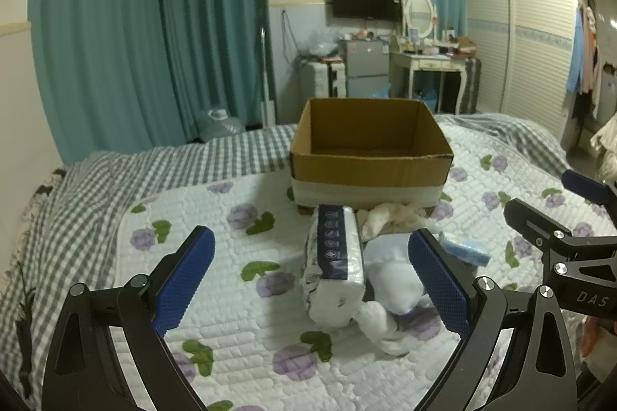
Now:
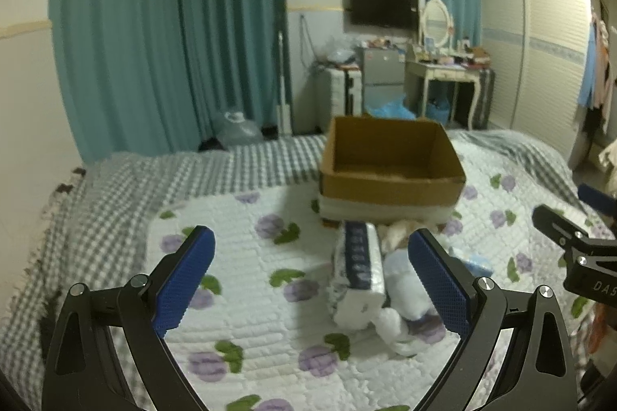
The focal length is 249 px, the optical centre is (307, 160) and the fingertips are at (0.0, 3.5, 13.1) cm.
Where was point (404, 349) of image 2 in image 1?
[393, 348]
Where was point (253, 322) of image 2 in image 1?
[222, 320]
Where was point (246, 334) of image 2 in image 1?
[215, 333]
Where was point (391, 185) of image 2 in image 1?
[370, 164]
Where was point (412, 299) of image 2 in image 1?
[399, 290]
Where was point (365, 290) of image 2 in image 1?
[340, 280]
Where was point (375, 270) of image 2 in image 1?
[352, 257]
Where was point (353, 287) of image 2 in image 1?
[326, 277]
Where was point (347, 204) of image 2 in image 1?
[323, 187]
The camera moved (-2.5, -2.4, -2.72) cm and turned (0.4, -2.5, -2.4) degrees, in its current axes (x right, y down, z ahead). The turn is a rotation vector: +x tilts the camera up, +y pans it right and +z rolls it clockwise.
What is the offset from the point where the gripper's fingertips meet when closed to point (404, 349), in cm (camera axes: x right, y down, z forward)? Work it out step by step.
In image 1: (393, 348)
Lens distortion: too large to triangulate
Depth by eye: about 20.8 cm
Right of the camera: about 11.1 cm
Down from the camera: about 21.8 cm
From the fingertips = (right, down, depth) - fingertips = (11.1, 21.8, 20.8) - (0.0, 3.5, 13.1) = (11.1, 18.3, 7.7) cm
Is that point where the fingertips would close? no
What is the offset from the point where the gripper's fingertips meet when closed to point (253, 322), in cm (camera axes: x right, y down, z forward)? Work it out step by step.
In image 1: (222, 320)
Lens distortion: too large to triangulate
Depth by eye: about 25.2 cm
Right of the camera: about -6.6 cm
Down from the camera: about 19.8 cm
From the fingertips = (right, down, depth) - fingertips = (-6.6, 19.8, 25.2) - (0.0, 3.5, 13.1) = (-6.6, 16.3, 12.1) cm
Is that point where the fingertips would close? no
